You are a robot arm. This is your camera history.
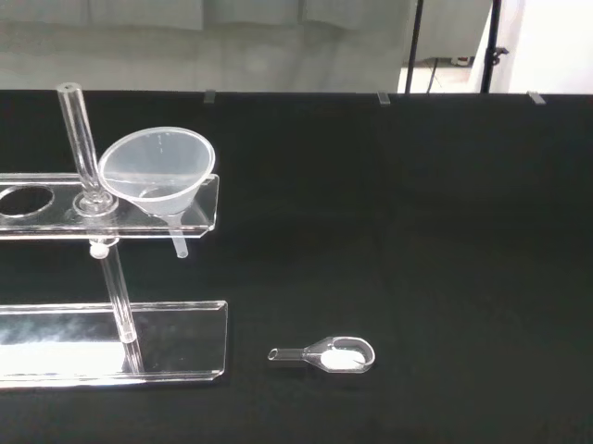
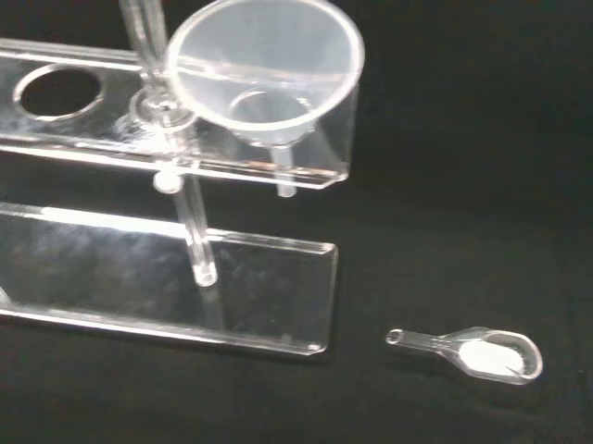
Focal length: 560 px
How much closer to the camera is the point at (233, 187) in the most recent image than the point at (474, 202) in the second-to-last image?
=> 28.9 cm
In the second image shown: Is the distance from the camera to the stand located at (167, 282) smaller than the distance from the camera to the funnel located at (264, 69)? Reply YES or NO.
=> NO
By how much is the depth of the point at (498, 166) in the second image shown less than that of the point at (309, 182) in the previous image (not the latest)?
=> 28.7 cm
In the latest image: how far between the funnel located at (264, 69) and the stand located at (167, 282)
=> 21.5 cm
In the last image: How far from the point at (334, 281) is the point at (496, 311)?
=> 12.6 cm
